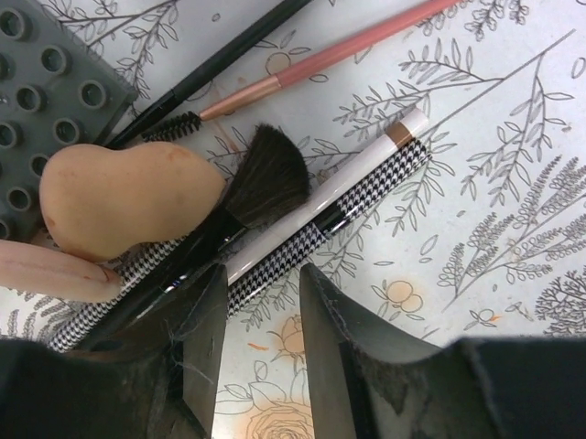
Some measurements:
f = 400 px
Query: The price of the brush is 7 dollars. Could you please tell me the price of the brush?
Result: The brush costs 7 dollars.
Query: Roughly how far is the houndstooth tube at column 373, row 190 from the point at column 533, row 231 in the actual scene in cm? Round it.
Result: About 6 centimetres.
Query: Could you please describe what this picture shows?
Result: A dark two-fingered gripper is positioned over a cluster of makeup-style brushes, pencils or slim tubes, a beige rounded object and a grey studded block on a white surface printed with leafy line drawings.
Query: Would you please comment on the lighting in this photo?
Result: The lighting is fairly even and soft, and the objects are easy to make out.
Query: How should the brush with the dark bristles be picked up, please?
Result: It is best to grip it by its handle so that the bristles aren't bent or crushed.
